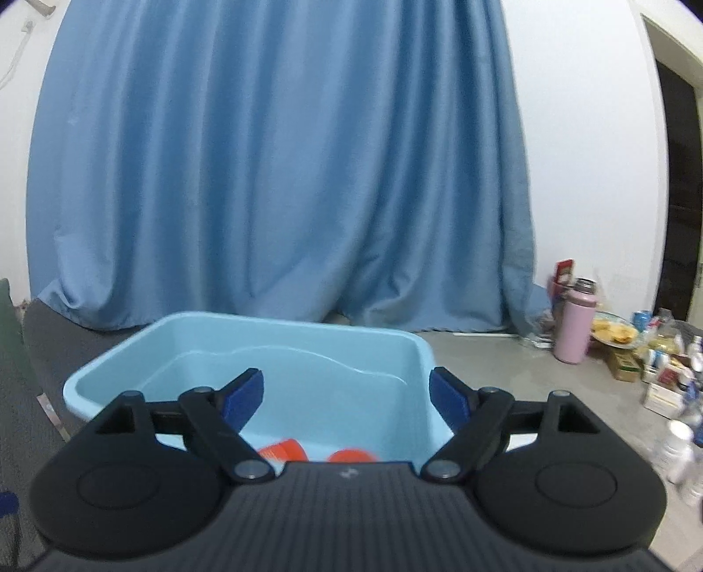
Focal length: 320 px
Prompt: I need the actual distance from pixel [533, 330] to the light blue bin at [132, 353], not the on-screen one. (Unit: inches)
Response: 32 in

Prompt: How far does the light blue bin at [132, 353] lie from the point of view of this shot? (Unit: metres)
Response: 0.29 m

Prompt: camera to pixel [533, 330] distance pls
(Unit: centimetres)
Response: 71 cm

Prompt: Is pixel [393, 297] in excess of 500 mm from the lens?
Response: yes

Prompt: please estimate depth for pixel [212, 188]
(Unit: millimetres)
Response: 769 mm

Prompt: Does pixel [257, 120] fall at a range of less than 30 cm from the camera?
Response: no

